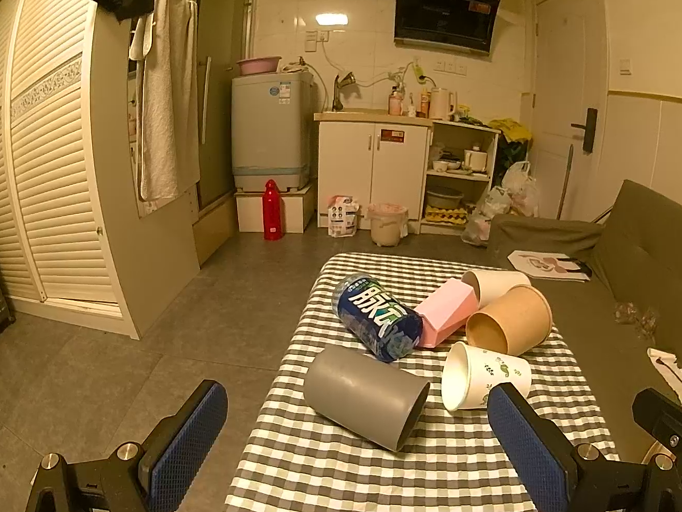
If the lens is focused on the grey cup at 363,398, should I tell the photographer to turn the focus farther or nearer to sharpen the plain white cup at 498,284? Answer in JSON.
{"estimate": "farther"}

Suppose the picture is mirrored left-to-right. Is the plain white cup at 498,284 then to the right or left of the red bottle at 272,208? Answer in JSON.
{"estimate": "left"}

If the plain white cup at 498,284 were turned to face away from the dark blue printed cup at 379,317, which way would it face in the image, right or left? Answer in JSON.
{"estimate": "right"}

Using top-left origin pixel coordinates, which of the grey cup at 363,398 or the plain white cup at 498,284 has the maximum vertical coordinate? Answer in JSON.
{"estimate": "the grey cup"}

If this photo were mirrored side-to-side, on which side of centre would the pink cup at 446,312 be: right or left? Answer in JSON.
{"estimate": "left"}

